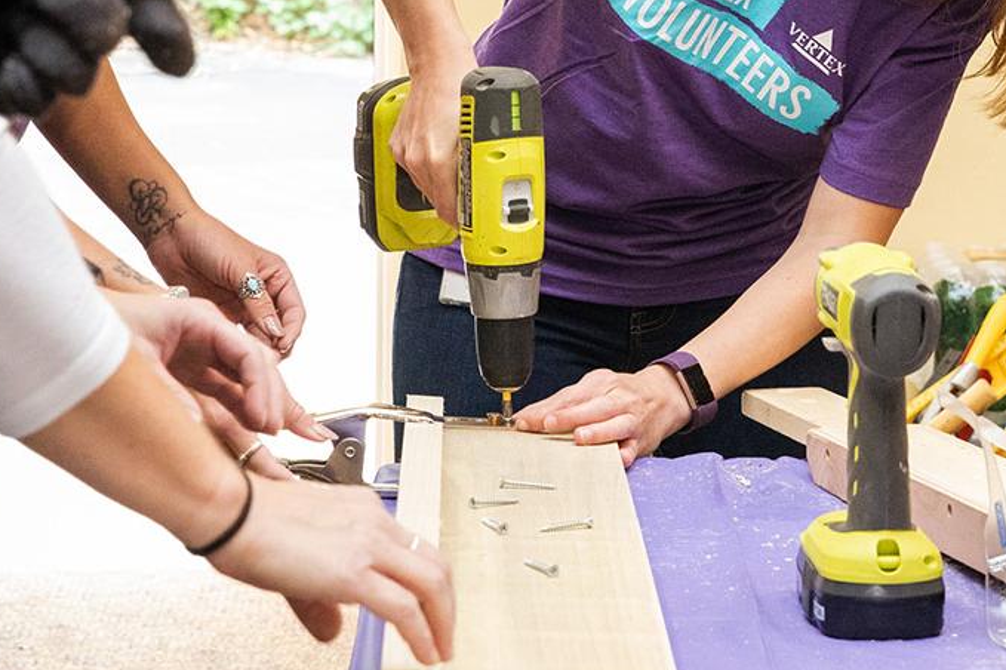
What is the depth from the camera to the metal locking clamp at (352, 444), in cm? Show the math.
Edge pixels: (286, 460), (510, 426)
True size parallel to the image plane ≈ 22.9 cm
Apparent size = √((510 − 286)² + (460 − 426)²) = 227 px
Focal length ≈ 1630 px
Depth = focal length × true size ÷ apparent size = 1630 × 22.9 ÷ 227 = 164.4 cm
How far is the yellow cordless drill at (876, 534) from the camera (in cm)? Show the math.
Edge pixels: (871, 245), (871, 639)
True size parallel to the image plane ≈ 32.1 cm
Apparent size = 639 − 245 = 394 px
Depth = focal length × true size ÷ apparent size = 1630 × 32.1 ÷ 394 = 132.8 cm
